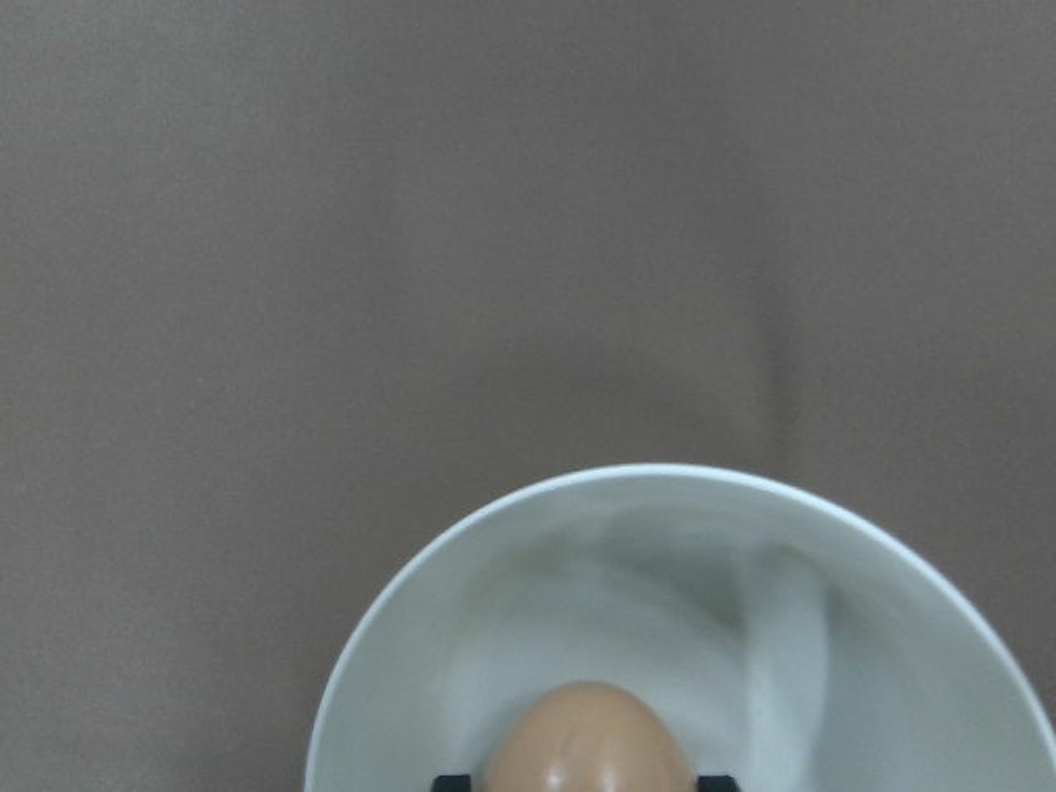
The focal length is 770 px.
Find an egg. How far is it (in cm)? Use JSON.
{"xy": [588, 738], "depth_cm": 14.6}
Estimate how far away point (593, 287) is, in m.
0.171
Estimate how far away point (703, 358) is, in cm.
16.6
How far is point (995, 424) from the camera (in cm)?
15.5
